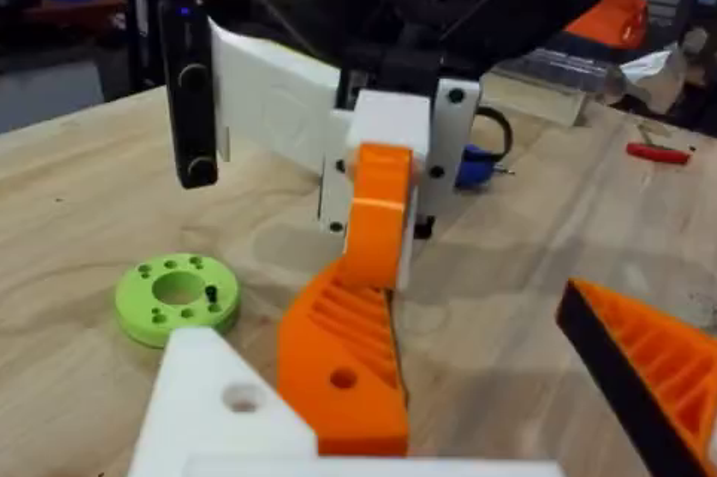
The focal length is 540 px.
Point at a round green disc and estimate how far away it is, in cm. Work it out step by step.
Position in the image: (177, 291)
Edge pixels: (118, 312), (237, 283)
Size in the image = √((237 - 118)² + (312 - 283)²) = 122 px
Actual size ≈ 8.6 cm
Distance = focal length × actual size / size in the image = 540 × 8.6 / 122 = 38.1 cm
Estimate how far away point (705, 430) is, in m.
0.110
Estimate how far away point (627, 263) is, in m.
0.528
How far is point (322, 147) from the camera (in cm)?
29.4
